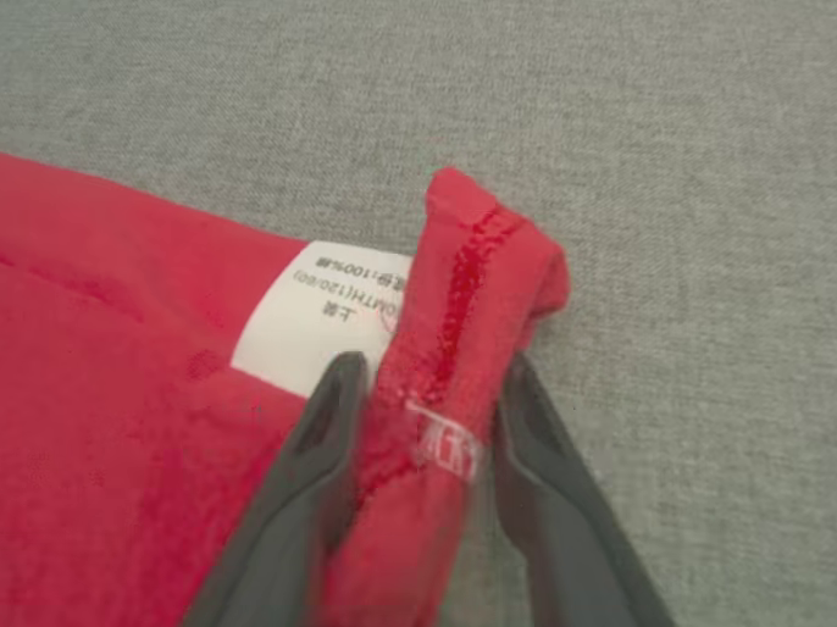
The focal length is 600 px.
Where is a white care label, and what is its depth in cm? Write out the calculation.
Location: (327, 314)
Endpoints: (292, 391), (354, 247)
Size in pixels = √((354 - 292)² + (391 - 247)²) = 157 px
Physical size ≈ 2.8 cm
Depth = focal length × physical size / size in pixels = 600 × 2.8 / 157 = 10.7 cm
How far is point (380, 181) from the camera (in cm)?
13.6
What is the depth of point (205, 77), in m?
0.160
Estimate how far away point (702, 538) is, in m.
0.095
